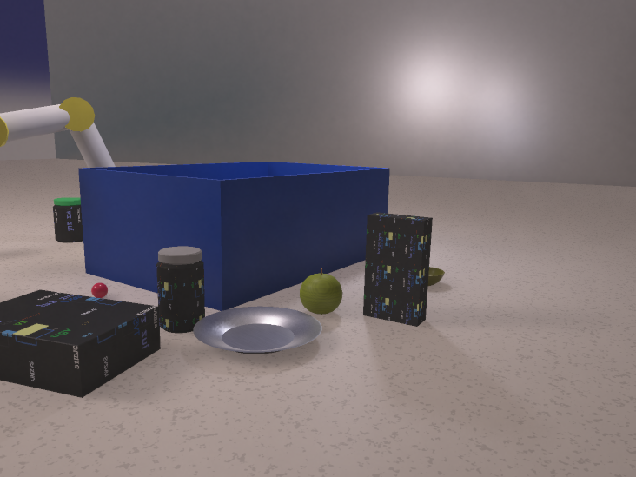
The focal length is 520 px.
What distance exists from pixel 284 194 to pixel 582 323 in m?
0.559

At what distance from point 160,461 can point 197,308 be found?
325mm

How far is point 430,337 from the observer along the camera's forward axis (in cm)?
77.4

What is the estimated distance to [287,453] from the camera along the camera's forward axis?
1.574 ft

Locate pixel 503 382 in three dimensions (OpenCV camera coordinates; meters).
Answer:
(0.228, 0.177, 0.633)

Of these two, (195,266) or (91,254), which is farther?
(91,254)

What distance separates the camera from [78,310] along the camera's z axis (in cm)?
67.0

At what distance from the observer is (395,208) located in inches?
88.04

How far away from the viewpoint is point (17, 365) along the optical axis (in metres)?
0.593

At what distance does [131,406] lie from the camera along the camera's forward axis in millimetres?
556

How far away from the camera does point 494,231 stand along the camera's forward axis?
1721 millimetres

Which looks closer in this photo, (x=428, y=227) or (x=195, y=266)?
(x=195, y=266)

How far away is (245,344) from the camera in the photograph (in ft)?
2.364

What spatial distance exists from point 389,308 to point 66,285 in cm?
62.4

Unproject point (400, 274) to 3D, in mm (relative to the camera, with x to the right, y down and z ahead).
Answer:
(130, 57, 818)

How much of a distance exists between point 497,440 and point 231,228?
1.720ft

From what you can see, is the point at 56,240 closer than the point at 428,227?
No
